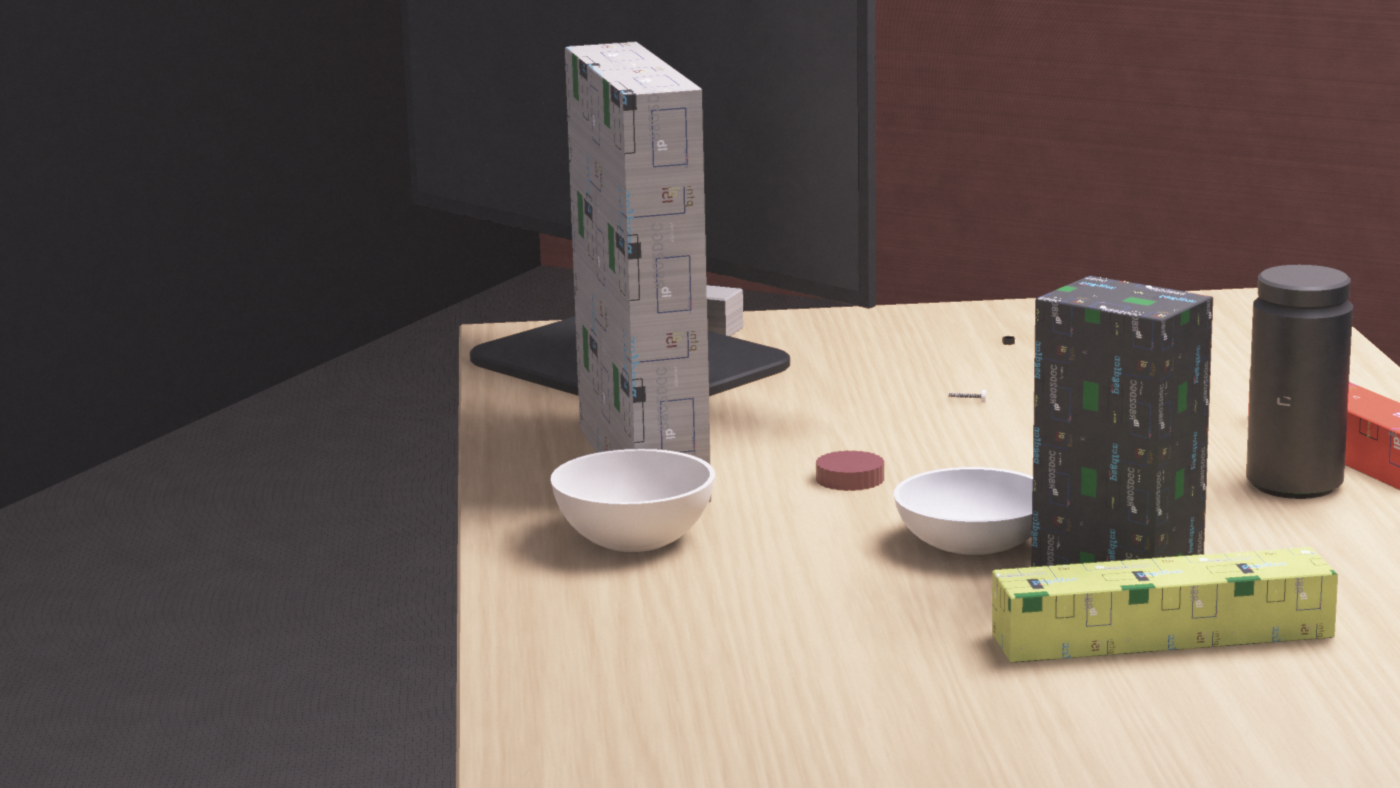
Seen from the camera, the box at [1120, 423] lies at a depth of 1.59 metres.
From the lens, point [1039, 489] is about 1.64 metres away.
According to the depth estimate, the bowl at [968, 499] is 1.74 metres from the camera.
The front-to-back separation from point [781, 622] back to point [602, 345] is 0.25 metres.
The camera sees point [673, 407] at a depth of 1.77 metres.
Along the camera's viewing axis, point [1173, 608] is 1.53 metres out.
